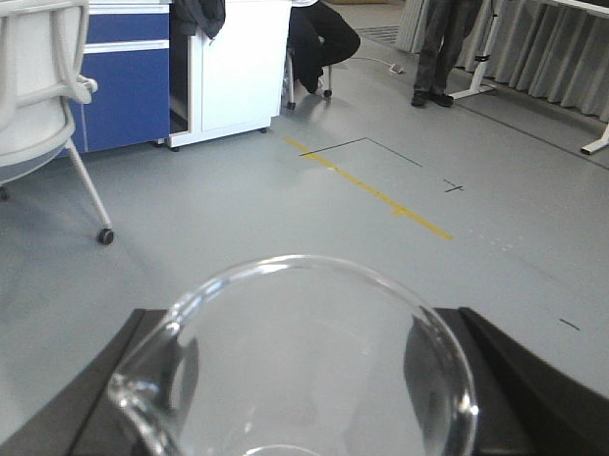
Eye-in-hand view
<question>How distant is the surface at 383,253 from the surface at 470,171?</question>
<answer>1038 millimetres</answer>
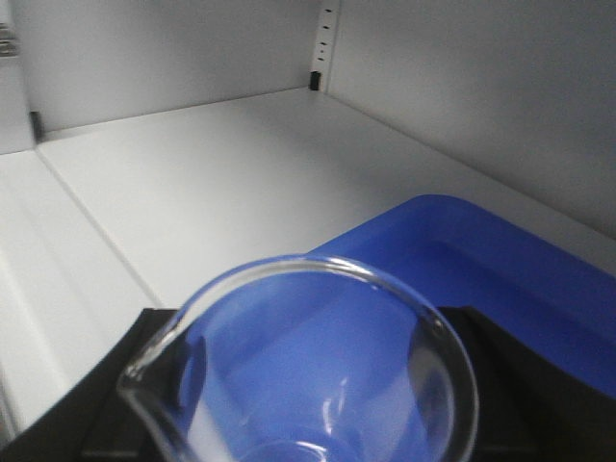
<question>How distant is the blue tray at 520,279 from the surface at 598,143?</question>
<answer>169 millimetres</answer>
